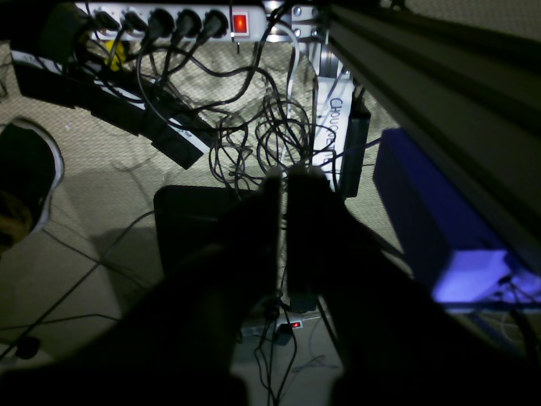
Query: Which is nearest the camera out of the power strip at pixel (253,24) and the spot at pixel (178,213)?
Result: the power strip at pixel (253,24)
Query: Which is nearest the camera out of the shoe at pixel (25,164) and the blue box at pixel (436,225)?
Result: the blue box
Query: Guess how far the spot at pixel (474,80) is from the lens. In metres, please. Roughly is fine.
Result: 0.14 metres
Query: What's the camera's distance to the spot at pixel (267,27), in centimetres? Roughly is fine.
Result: 48 centimetres
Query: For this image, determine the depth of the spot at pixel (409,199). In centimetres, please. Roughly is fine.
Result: 16 centimetres
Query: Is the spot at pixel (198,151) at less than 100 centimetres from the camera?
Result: yes
